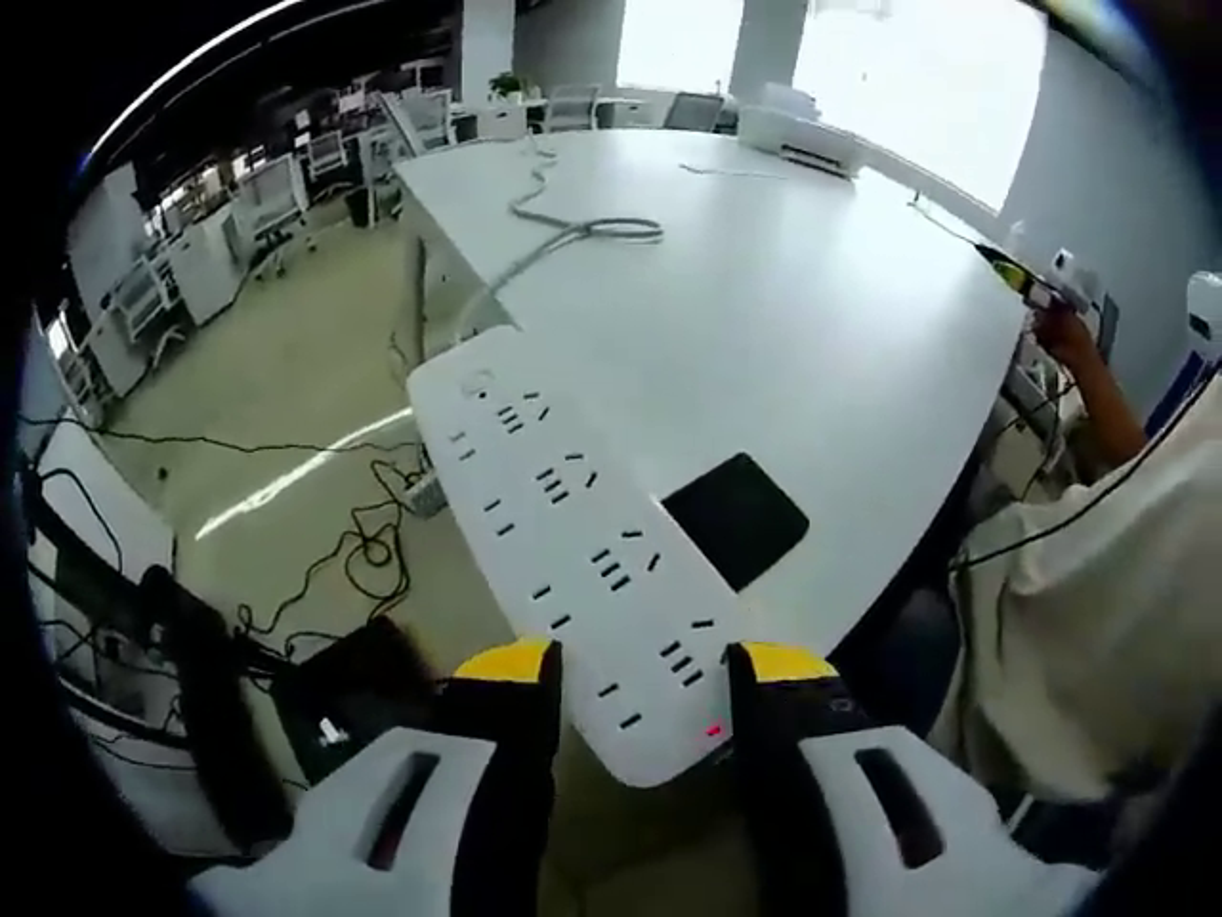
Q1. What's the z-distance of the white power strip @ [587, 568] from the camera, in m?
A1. Approximately 0.139 meters.

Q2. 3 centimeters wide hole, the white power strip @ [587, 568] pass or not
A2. No.

